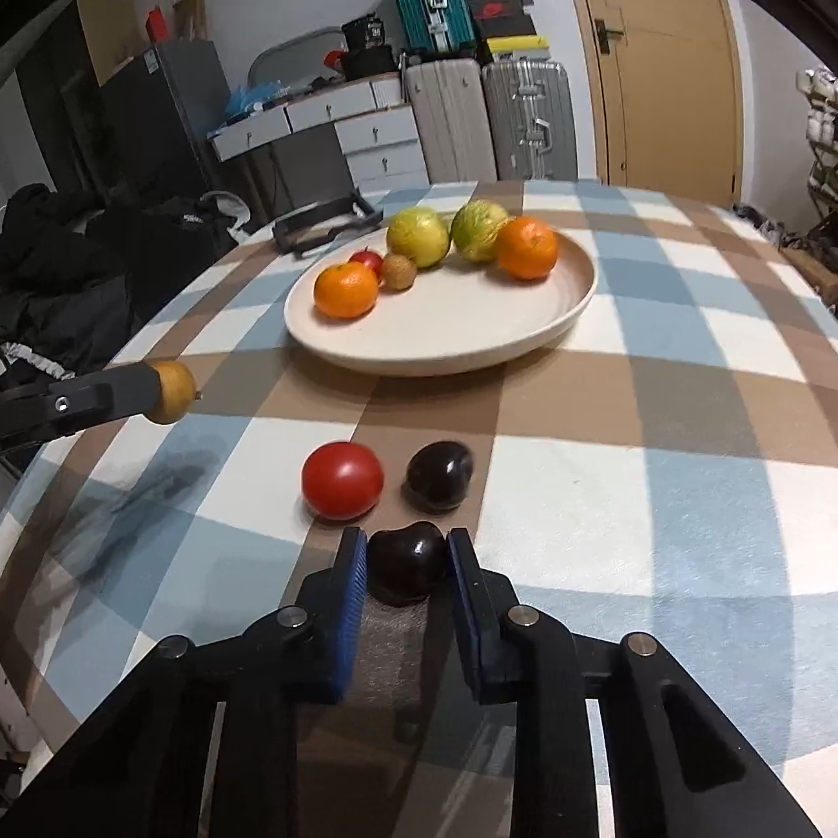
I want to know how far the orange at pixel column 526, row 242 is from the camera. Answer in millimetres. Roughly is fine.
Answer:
215
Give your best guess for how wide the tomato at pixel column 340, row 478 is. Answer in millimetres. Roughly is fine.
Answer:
30
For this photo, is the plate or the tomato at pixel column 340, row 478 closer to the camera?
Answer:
tomato
